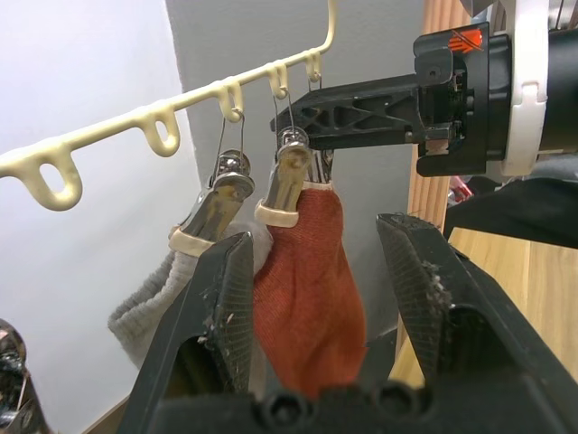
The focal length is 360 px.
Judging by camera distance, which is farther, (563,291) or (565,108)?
(563,291)

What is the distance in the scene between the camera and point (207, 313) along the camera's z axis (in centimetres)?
6.8

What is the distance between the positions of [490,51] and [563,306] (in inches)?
15.92

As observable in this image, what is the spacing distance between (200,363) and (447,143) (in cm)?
12.1

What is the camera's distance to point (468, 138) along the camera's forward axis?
0.135 m

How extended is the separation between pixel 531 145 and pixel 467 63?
37 mm

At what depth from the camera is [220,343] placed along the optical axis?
6.6 cm

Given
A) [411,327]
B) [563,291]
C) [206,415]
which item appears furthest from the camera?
[563,291]

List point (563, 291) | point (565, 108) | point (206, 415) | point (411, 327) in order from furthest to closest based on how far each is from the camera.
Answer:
point (563, 291) > point (565, 108) > point (411, 327) > point (206, 415)

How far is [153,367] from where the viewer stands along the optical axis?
6.2 centimetres

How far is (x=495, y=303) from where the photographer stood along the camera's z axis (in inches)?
2.57

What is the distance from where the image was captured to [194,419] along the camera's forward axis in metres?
0.055

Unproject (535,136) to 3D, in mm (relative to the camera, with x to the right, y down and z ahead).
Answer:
(86, -28, 124)

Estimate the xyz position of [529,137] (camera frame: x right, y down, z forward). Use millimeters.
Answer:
(84, -27, 125)

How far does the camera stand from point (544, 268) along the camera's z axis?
44.6cm

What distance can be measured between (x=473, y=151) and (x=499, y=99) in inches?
0.81

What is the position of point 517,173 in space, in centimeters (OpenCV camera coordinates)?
(8.8, -1.6, 13.7)

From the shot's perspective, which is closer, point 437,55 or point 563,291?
point 437,55

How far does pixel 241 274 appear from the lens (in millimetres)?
88

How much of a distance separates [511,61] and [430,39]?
1.15 inches

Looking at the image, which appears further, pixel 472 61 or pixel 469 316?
pixel 472 61

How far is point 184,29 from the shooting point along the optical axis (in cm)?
79.4
